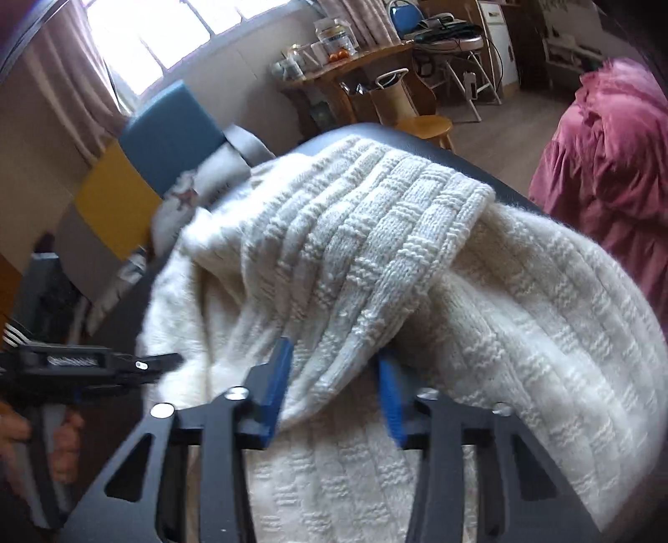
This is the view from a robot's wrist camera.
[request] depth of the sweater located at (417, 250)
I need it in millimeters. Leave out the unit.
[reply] 103
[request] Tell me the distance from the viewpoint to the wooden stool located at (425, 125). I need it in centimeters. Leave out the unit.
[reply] 84.2
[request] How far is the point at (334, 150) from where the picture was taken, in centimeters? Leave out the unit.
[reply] 16.5
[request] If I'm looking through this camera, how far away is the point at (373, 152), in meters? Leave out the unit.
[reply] 0.154
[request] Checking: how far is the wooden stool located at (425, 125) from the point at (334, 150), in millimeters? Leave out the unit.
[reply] 941
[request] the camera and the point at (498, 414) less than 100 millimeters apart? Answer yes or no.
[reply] yes
